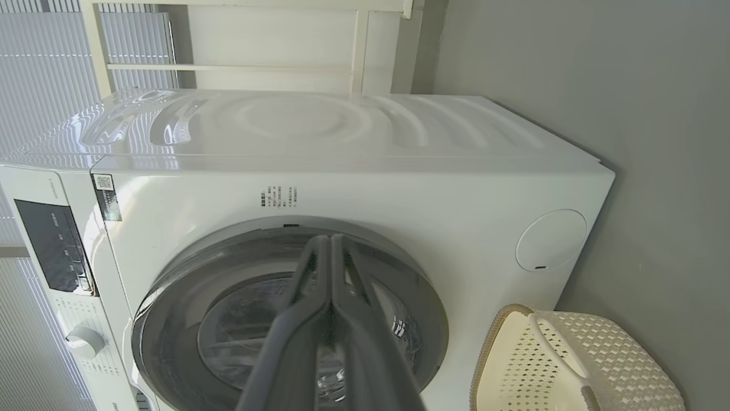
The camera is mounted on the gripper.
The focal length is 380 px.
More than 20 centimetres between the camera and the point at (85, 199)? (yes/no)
Yes.
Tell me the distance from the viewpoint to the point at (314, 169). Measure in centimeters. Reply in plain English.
Close to 42.6 centimetres.
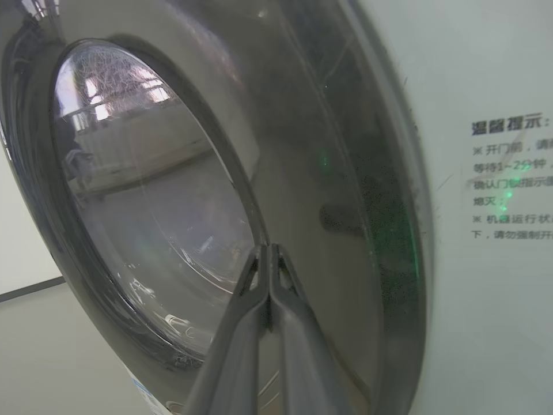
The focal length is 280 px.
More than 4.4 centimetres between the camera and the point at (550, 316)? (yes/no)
Yes.
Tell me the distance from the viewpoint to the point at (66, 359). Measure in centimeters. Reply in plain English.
Close to 78.0 centimetres.
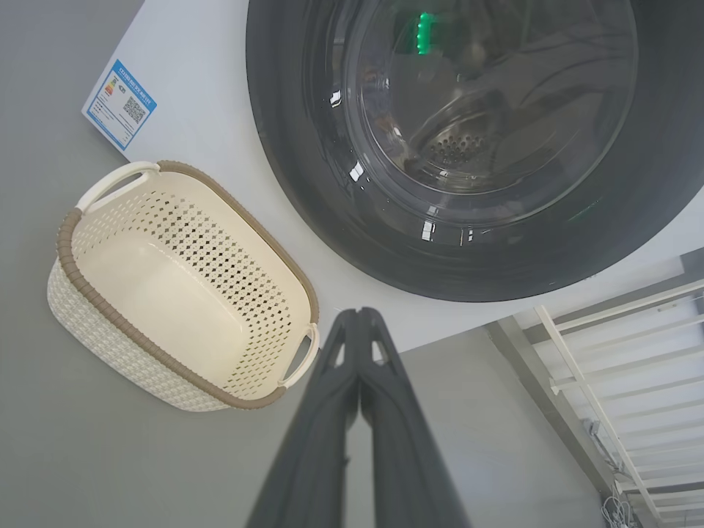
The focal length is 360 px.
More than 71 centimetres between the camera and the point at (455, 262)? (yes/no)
No.
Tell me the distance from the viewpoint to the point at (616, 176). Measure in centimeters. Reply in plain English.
Close to 33.3 centimetres.
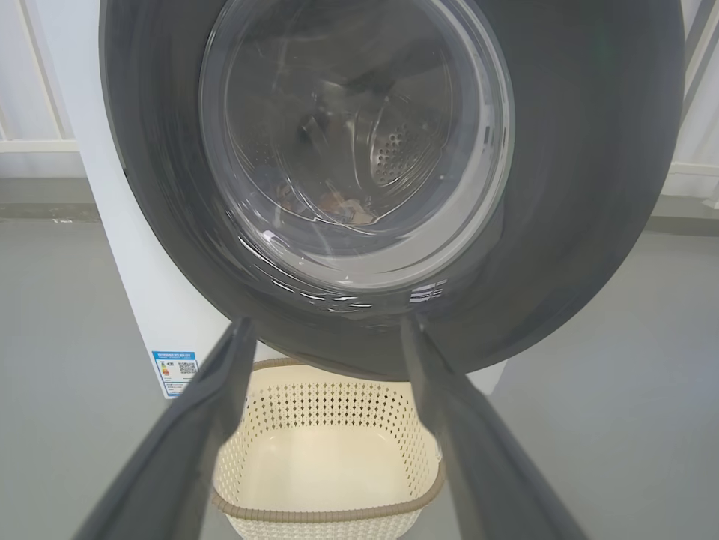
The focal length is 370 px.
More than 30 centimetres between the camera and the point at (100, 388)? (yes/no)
Yes.
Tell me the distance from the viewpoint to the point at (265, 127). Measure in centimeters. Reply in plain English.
Close to 40.6 centimetres.
